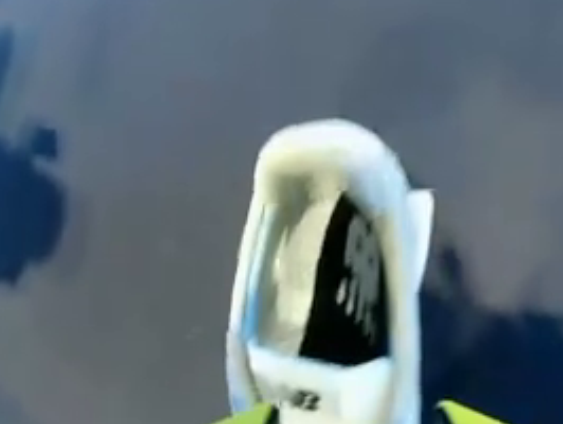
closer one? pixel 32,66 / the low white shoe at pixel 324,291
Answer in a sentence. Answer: Between pixel 32,66 and the low white shoe at pixel 324,291, the one that comes first in depth is the low white shoe at pixel 324,291.
